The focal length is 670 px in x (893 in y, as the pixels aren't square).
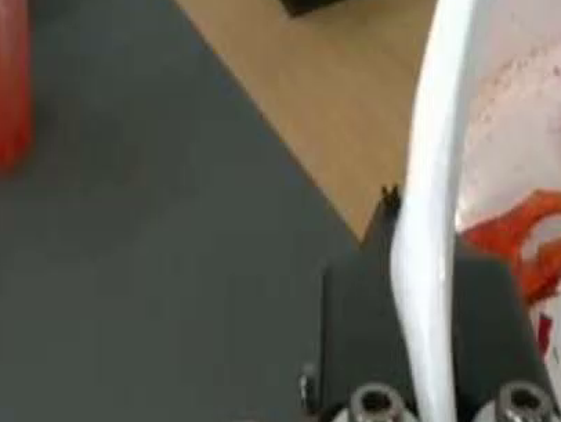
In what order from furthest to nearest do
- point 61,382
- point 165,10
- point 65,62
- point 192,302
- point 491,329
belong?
point 165,10, point 65,62, point 192,302, point 61,382, point 491,329

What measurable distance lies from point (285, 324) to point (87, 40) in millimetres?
252

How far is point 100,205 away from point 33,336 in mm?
91

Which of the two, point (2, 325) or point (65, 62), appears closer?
point (2, 325)

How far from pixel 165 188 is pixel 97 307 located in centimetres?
9.2

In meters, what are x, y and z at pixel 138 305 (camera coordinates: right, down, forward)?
(-0.097, 0.050, 0.476)

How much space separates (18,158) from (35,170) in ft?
0.04

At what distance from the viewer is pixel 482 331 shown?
0.11m

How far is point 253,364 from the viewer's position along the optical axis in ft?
1.55

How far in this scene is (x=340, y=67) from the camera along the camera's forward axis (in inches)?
24.96

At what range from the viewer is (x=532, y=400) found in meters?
0.09

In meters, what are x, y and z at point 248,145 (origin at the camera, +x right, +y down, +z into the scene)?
(-0.025, -0.040, 0.564)

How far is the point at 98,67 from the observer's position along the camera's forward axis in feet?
1.88

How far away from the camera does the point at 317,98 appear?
60.8cm

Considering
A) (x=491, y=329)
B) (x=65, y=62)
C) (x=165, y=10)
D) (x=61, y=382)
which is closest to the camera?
(x=491, y=329)

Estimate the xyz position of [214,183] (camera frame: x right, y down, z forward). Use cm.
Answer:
(-5.0, -1.6, 53.8)

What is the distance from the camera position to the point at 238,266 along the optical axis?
50.6cm

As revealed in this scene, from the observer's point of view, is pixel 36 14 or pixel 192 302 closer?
pixel 192 302

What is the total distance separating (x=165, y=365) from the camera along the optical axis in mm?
459

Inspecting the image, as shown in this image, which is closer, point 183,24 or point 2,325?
point 2,325

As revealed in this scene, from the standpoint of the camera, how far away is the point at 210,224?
20.43 inches

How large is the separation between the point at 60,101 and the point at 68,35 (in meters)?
0.06

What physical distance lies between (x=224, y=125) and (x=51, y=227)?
152 millimetres
